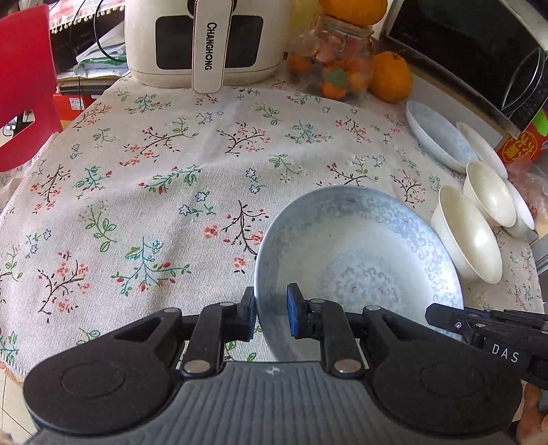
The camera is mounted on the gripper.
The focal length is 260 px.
the depth at the spot at pixel <313, 202>? No need to be exact. -> 174 millimeters
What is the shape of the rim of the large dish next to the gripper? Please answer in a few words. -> Round
In terms of distance to the camera, which is greater: the spot at pixel <251, 53> or the large blue-patterned plate @ <360, 260>? -> the spot at pixel <251, 53>
I need to know: is the white air fryer @ <206, 41> over 100 millimeters from the camera? (yes/no) -> yes
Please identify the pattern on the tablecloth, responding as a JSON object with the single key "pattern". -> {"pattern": "floral"}
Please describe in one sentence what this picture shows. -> A black gripper is positioned at a large pale dish on a cloth-covered table, with cups, other dishes, oranges, a jar and a white appliance nearby.
